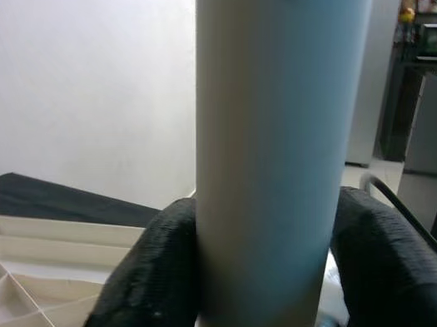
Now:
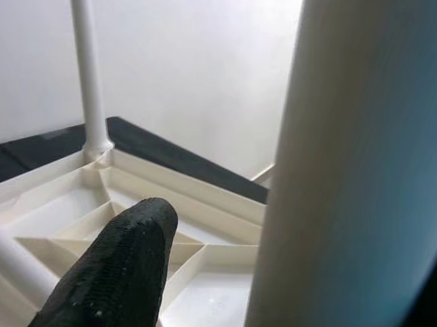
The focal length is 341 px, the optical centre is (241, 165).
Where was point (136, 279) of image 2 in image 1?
on the gripper
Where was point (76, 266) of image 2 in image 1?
on the gripper
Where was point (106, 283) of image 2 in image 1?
on the gripper
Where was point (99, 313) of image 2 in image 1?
on the gripper
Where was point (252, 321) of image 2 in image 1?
on the gripper
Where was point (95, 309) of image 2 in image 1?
on the gripper
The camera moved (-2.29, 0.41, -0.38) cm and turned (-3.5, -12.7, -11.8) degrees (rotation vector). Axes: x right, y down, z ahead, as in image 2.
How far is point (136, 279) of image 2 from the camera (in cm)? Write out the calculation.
Match in image 1: it moves with the camera, so can't triangulate
Depth ≈ 6.8 cm
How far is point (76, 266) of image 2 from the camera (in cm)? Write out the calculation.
Match in image 1: it moves with the camera, so can't triangulate
Depth ≈ 6.6 cm
